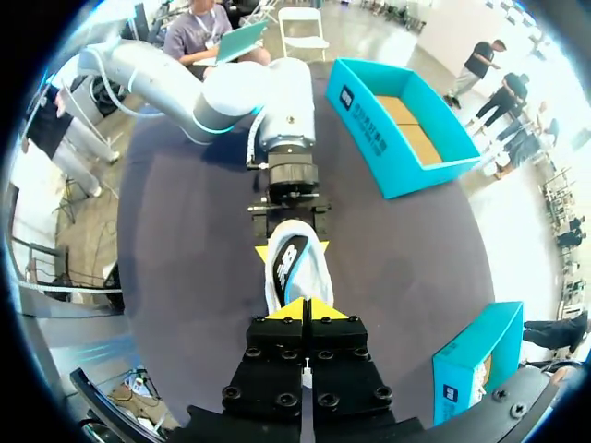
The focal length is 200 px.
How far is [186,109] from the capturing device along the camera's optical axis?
245mm

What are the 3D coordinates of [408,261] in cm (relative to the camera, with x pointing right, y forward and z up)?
(21.7, 37.8, -7.5)

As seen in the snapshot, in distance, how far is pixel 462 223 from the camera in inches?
16.94

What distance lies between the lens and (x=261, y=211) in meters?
0.30

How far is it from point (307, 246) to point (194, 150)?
1.221ft

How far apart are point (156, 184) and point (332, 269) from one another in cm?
44.7

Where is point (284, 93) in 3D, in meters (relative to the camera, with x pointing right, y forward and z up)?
(-0.038, 0.264, 0.219)

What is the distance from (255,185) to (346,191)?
0.625ft

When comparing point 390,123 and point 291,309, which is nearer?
point 291,309

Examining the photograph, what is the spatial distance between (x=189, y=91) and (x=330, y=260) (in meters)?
0.41

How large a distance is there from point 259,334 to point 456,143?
0.62m

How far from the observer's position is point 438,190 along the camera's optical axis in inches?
17.52

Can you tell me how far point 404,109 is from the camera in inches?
20.31

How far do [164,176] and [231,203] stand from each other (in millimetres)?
202

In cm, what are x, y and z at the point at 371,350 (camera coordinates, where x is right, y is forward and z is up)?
(12.7, 31.8, -24.7)

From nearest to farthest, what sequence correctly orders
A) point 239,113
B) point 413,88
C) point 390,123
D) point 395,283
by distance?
point 239,113
point 390,123
point 395,283
point 413,88

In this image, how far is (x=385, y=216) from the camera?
399 mm

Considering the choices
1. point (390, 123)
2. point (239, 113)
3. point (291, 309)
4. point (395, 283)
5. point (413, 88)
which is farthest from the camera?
point (413, 88)

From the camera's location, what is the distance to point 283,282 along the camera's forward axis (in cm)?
24.2

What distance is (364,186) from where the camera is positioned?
0.41 metres

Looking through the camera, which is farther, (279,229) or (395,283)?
(395,283)

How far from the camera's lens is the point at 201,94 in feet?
0.71

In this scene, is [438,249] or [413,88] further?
[413,88]
